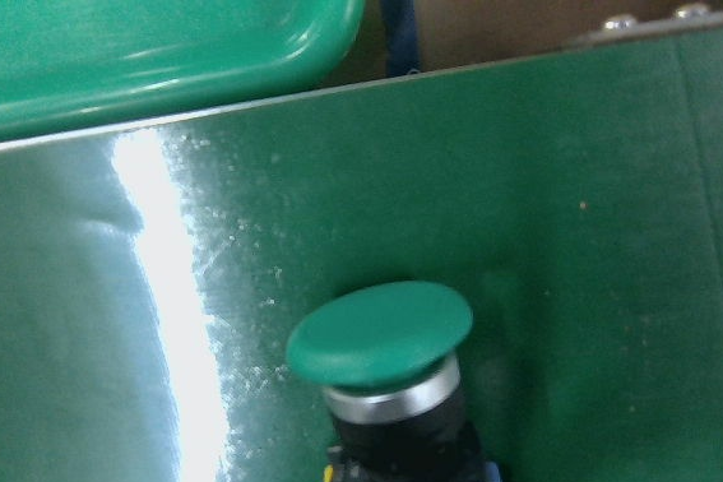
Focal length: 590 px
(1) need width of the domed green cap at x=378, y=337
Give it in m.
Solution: ~0.038 metres
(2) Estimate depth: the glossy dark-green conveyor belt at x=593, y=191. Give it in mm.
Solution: ~126 millimetres
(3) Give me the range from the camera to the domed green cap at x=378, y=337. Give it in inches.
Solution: ~4.5 inches
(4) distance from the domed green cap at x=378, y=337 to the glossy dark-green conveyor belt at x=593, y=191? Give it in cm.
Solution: ~5.6 centimetres
